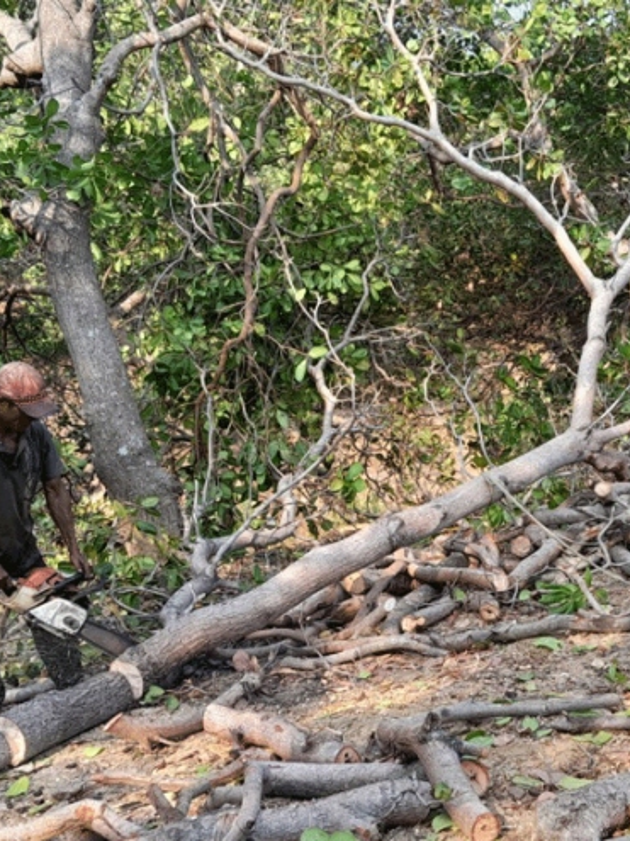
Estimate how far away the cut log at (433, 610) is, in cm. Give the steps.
Endpoints: (402, 631), (458, 601)
Physical size ≈ 30.2 cm
Apparent size = √((458 − 402)² + (631 − 601)²) = 64 px
Focal length ≈ 1150 px
Distance = focal length × physical size / apparent size = 1150 × 30.2 / 64 = 542.7 cm
